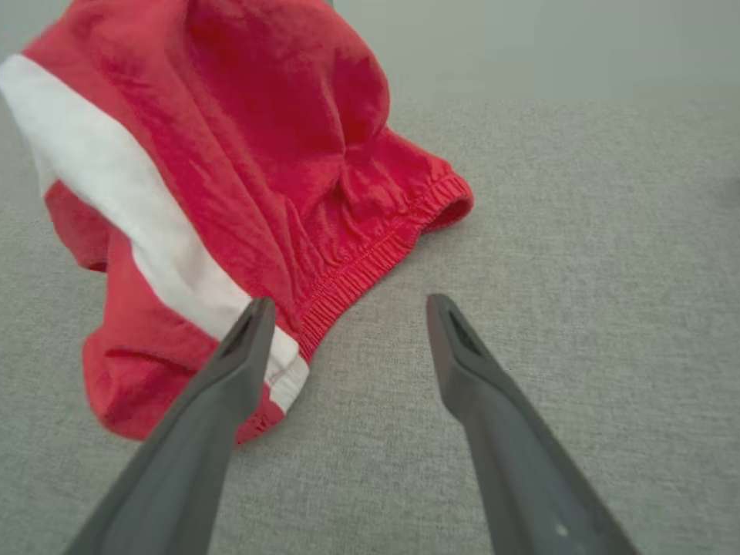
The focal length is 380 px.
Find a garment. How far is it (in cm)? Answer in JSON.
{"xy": [235, 186], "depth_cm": 13.4}
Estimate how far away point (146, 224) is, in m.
0.108
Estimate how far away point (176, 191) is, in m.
0.122
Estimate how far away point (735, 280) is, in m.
0.169
